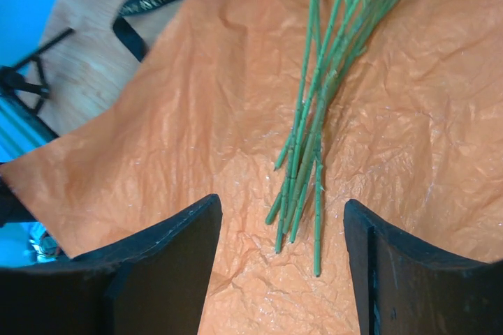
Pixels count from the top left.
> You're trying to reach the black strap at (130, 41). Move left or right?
Left.
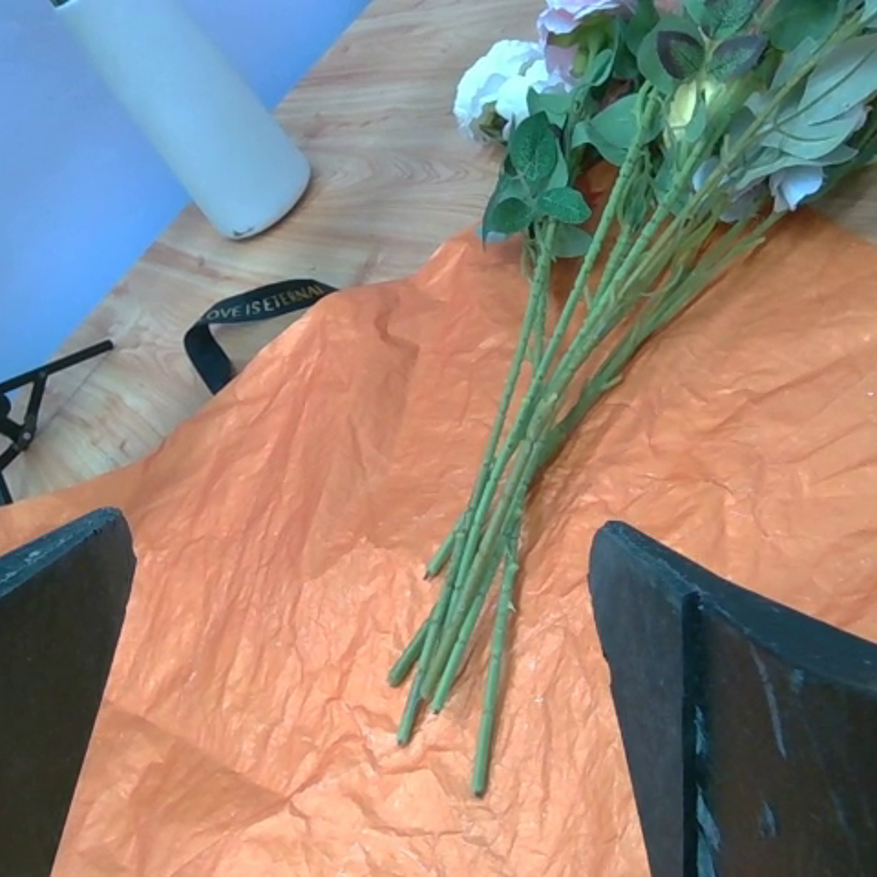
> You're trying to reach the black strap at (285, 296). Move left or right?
Left.
